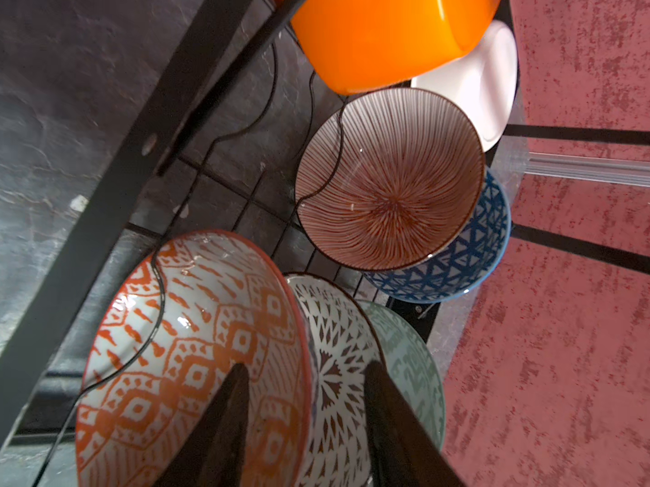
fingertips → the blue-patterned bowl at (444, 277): 15.8 centimetres.
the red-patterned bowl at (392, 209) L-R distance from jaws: 6.3 centimetres to the right.
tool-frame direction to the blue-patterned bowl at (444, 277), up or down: Down.
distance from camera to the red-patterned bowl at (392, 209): 22.4 centimetres.
